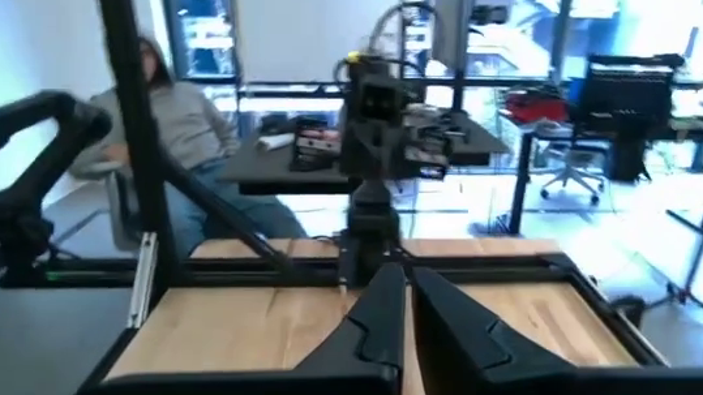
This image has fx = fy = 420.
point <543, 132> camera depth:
245 centimetres
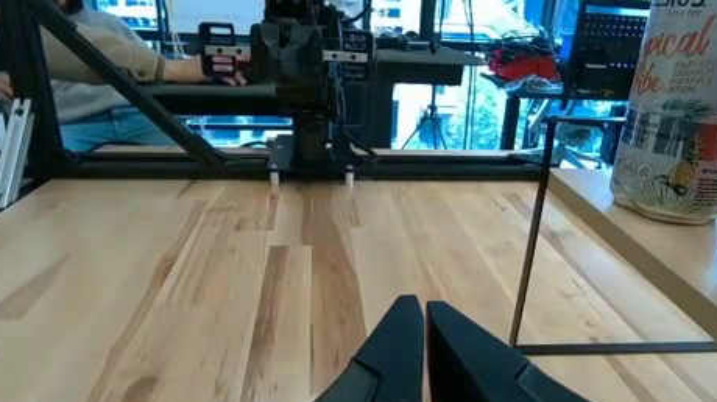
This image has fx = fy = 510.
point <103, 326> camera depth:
40 centimetres
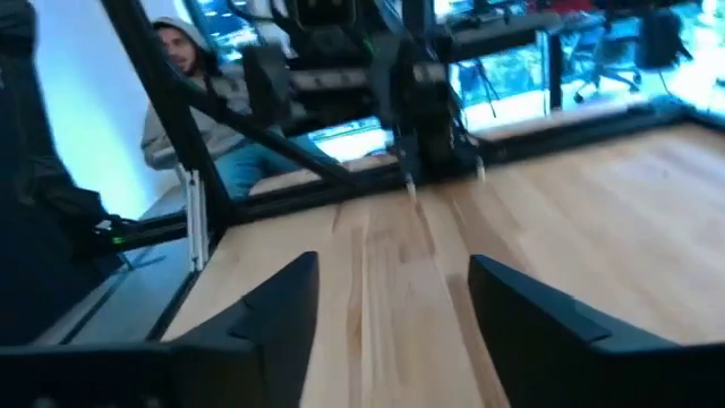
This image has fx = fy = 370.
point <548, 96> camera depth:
248 centimetres
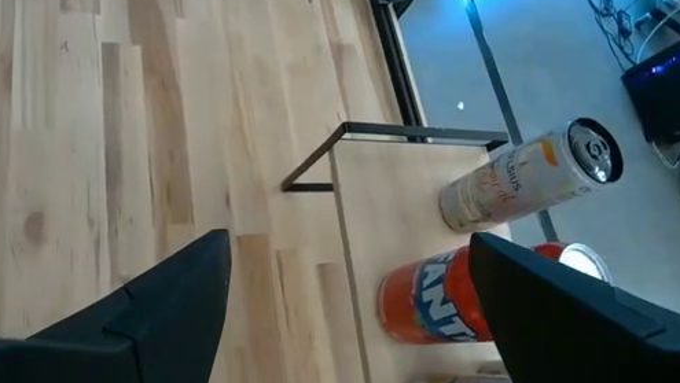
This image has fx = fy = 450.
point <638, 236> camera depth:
225 centimetres
